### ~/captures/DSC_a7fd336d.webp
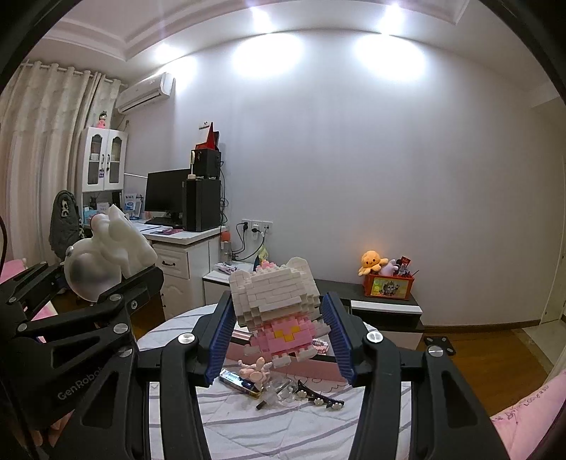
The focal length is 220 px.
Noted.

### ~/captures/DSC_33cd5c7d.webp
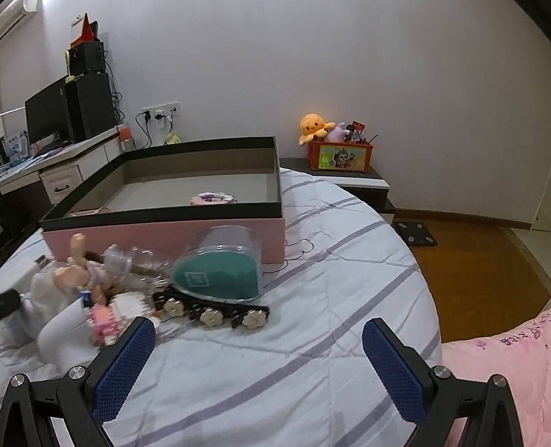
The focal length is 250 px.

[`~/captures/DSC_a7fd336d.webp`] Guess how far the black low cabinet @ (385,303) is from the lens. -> The camera sees the black low cabinet @ (385,303) at a depth of 4.0ft.
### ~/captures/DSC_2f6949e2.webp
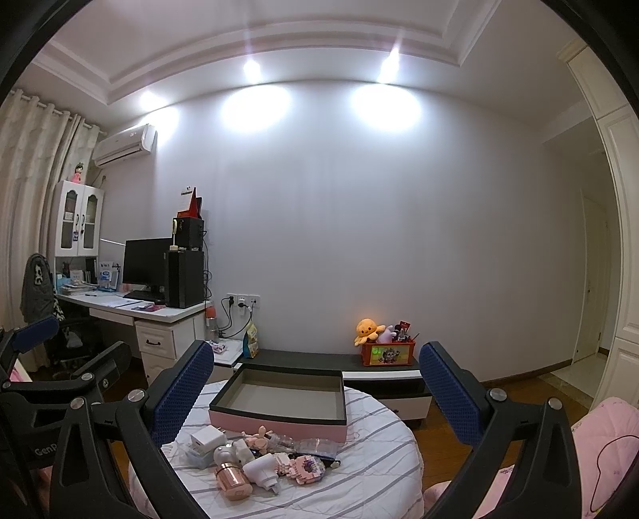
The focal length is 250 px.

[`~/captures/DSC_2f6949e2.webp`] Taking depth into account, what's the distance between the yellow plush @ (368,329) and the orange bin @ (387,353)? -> The actual distance between the yellow plush @ (368,329) and the orange bin @ (387,353) is close to 0.7ft.
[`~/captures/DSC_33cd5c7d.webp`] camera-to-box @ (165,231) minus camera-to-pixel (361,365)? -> Along the optical axis, the box @ (165,231) is offset behind pixel (361,365) by 0.2ft.
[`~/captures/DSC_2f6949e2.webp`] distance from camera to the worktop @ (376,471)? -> The z-distance from the camera to the worktop @ (376,471) is 1.0ft.
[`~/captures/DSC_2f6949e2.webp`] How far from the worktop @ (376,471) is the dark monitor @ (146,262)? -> The dark monitor @ (146,262) and the worktop @ (376,471) sit about 6.3ft from each other.
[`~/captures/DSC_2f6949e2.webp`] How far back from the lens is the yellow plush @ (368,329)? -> The z-distance from the camera to the yellow plush @ (368,329) is 4.8ft.
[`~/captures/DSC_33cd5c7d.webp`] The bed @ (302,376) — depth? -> The z-distance from the camera to the bed @ (302,376) is 0.4ft.
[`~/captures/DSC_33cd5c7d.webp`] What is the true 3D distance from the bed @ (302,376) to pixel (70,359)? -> The bed @ (302,376) and pixel (70,359) are 0.5ft apart.
